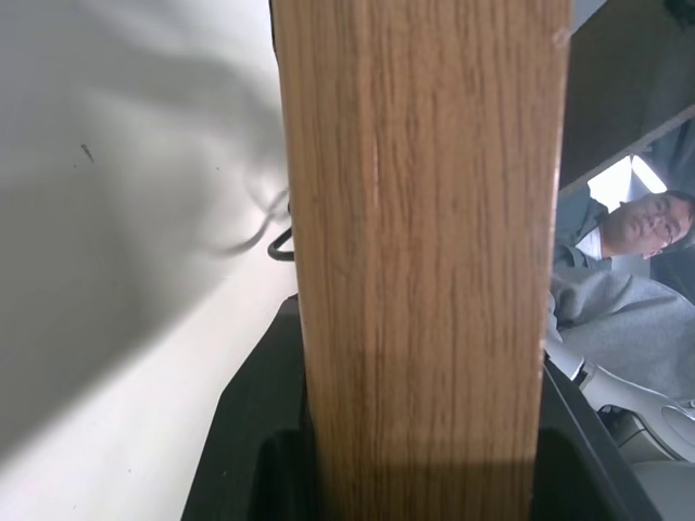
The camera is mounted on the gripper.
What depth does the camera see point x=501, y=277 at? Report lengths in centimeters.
5.2 centimeters.

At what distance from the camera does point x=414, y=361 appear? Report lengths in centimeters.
5.2 centimeters.

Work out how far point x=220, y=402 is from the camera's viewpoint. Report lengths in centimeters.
6.4 centimeters.

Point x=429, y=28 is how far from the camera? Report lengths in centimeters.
4.7 centimeters.

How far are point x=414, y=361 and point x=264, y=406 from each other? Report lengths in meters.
0.024 meters.

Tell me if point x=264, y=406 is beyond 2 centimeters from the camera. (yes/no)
Yes.

